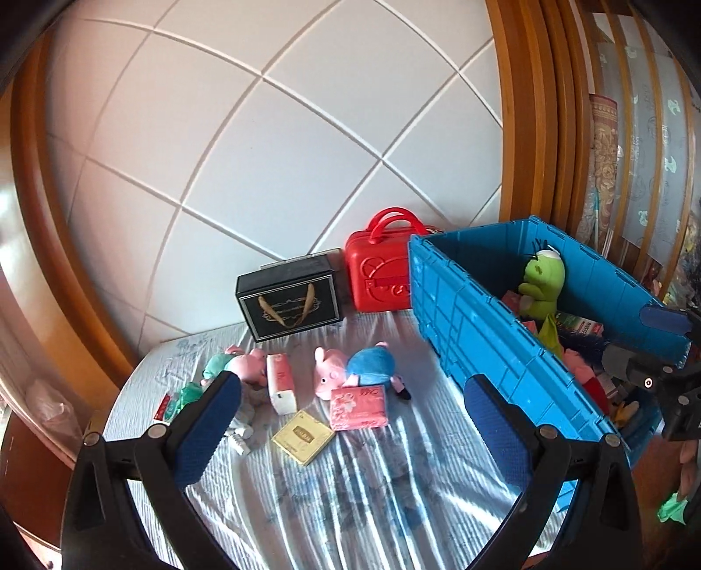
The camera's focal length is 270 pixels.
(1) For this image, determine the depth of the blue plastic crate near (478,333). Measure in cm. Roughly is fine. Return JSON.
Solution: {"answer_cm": 37}
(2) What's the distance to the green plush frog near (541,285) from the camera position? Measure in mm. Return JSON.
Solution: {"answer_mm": 507}
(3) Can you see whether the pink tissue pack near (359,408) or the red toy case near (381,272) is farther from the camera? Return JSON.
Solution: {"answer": "red toy case"}
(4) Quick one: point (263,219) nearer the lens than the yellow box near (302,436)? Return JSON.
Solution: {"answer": false}
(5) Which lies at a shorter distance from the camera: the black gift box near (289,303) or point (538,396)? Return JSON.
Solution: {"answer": "point (538,396)"}
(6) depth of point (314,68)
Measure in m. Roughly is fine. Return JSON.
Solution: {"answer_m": 0.52}
